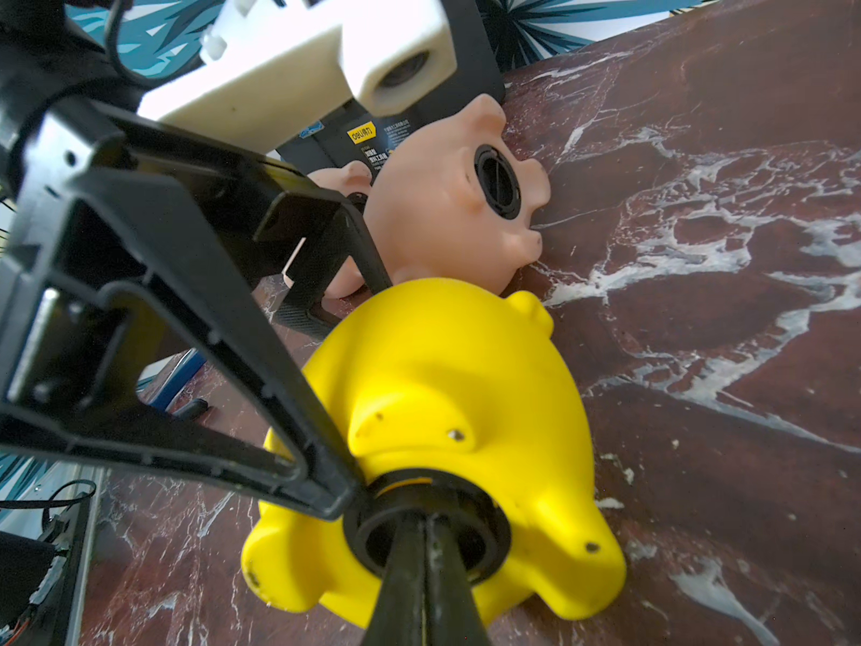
Operator: State the distance between the gripper fingertips and the black round plug at (x=375, y=539). [m] Digits only.
Robot: 0.013
Operator: How far in front of the end effector tip, along its axis, is the pink piggy bank at (x=445, y=224) in m? Digits only.
Robot: 0.127
Operator: gap between jaw tips and the yellow piggy bank at (x=445, y=380) in m? Digits only.
Robot: 0.037
Operator: The pink piggy bank at (x=445, y=224), relative to the gripper: left side or right side?
Robot: right
Operator: you need to point at the pink piggy bank at (x=445, y=224) - up or down in your camera picture?
Robot: up
